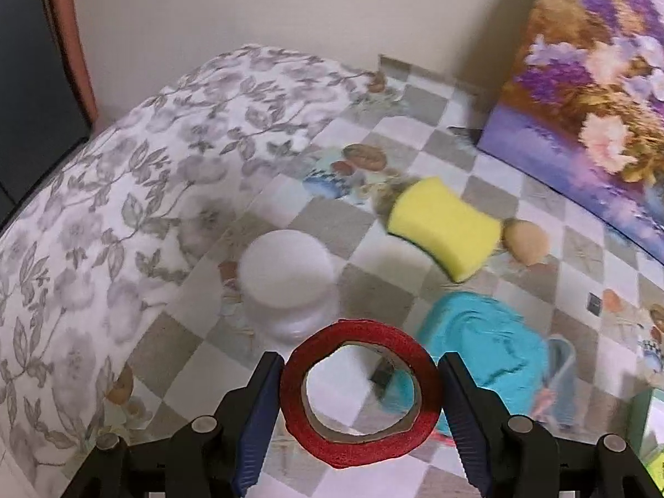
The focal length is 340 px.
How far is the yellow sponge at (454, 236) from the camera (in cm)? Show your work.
Real size ≈ 9.7 cm
Endpoints: (399, 197), (486, 258)
Size in the image = sqrt((486 - 399)^2 + (258 - 197)^2) = 106 px
Depth = focal length * real size / size in the image = 340 * 9.7 / 106 = 31.1 cm
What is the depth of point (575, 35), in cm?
25.7
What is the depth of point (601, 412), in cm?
24.3
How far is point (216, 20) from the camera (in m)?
0.516
